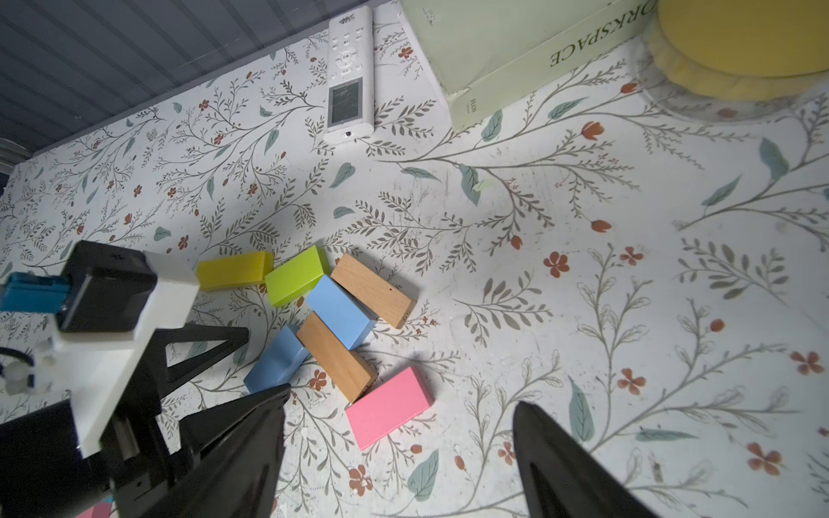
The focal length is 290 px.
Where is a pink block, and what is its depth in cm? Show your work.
Location: (388, 405)
Endpoints: (352, 430), (425, 383)
Span in pixels = √((425 - 352)² + (430 - 383)²) = 87 px
Actual span ≈ 6.4 cm
Distance from the camera = focal length × actual span / span in pixels = 290 × 6.4 / 87 = 21.3 cm
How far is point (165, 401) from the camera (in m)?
0.296
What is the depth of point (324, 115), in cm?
33.0
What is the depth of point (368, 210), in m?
0.279
